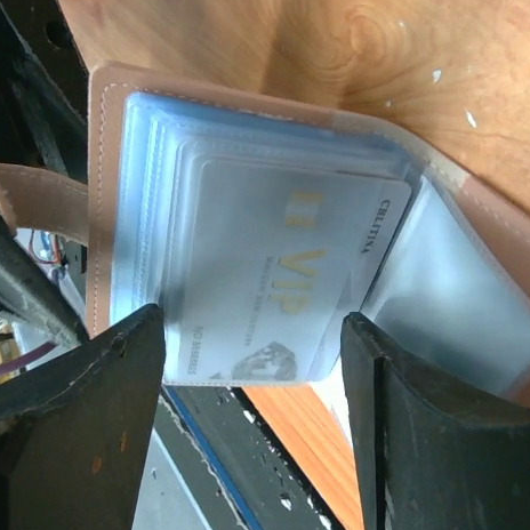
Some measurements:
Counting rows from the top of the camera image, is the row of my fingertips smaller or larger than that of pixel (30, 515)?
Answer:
Smaller.
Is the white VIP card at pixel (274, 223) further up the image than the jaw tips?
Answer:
Yes.
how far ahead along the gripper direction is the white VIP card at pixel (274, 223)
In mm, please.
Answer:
7 millimetres.
